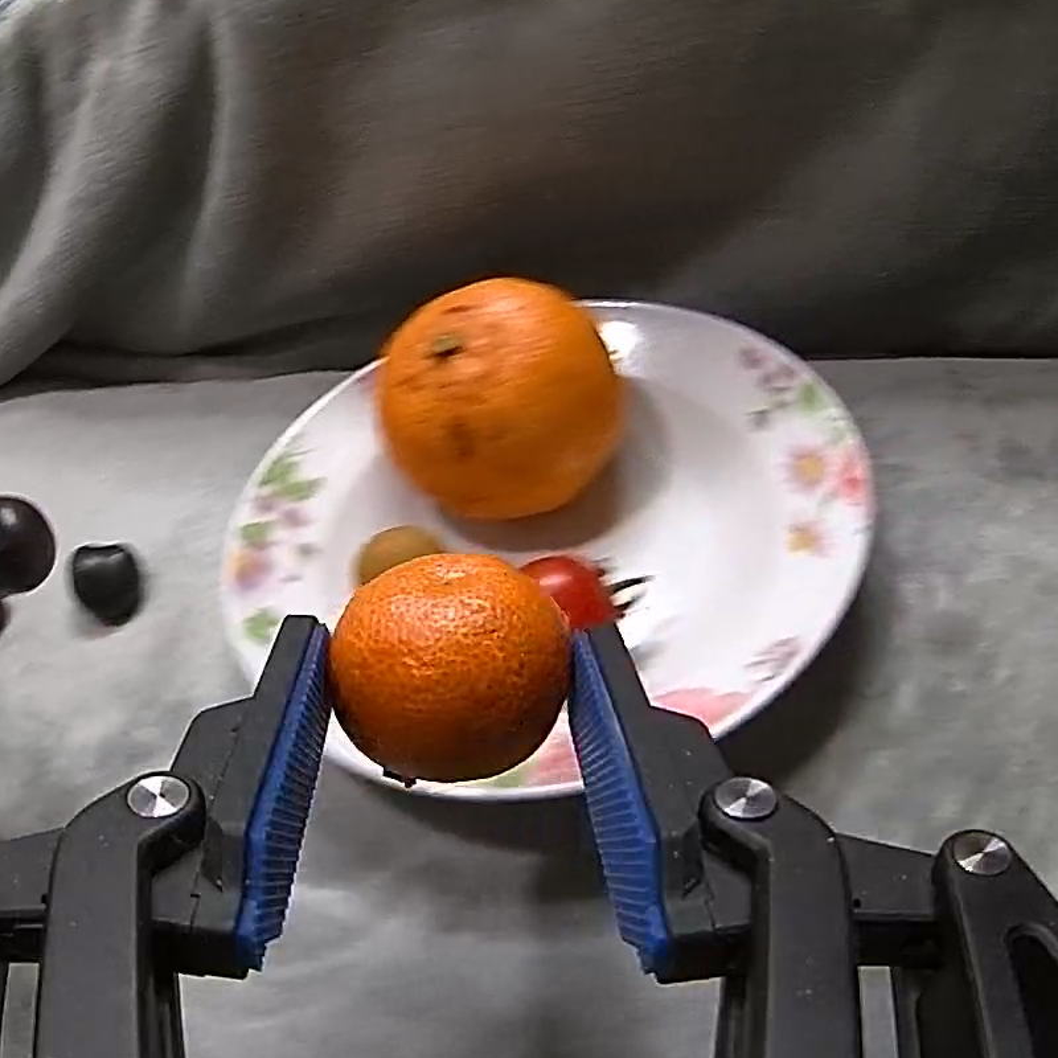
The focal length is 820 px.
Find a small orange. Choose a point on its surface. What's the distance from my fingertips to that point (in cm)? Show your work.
Where the fingertips would meet: at (448, 662), depth ≈ 12.9 cm
Small orange: at (451, 655), depth ≈ 10.8 cm
Forward = object depth − fingertip depth = 10.8 − 12.9 = -2.1 cm
Right of the fingertips ≈ 0.0 cm
Down from the fingertips ≈ -0.7 cm
Distance = √(forward² + right² + down²) = √((-2.1)² + 0.0² + (-0.7)²) = 2.2 cm
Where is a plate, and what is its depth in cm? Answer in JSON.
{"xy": [738, 488], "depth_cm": 22.6}
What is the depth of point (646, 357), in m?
0.267
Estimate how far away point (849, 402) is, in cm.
25.7
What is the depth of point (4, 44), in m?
0.291
